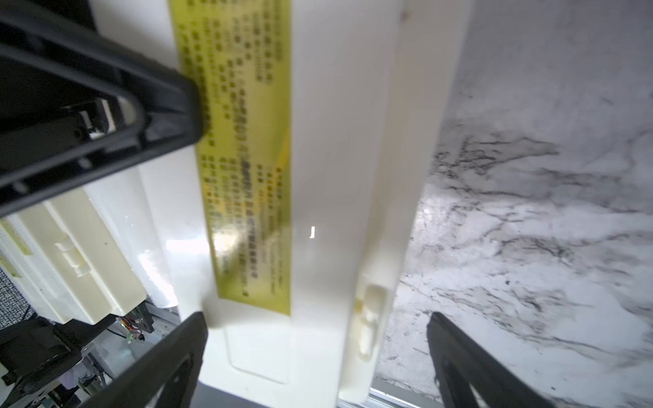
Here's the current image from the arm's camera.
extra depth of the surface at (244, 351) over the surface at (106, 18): 44 mm
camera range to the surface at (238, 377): 114 mm
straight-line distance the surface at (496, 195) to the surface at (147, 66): 157 mm
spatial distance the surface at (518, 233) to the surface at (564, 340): 76 mm
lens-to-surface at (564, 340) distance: 140 mm
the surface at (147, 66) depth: 60 mm
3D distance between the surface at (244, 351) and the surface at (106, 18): 123 mm
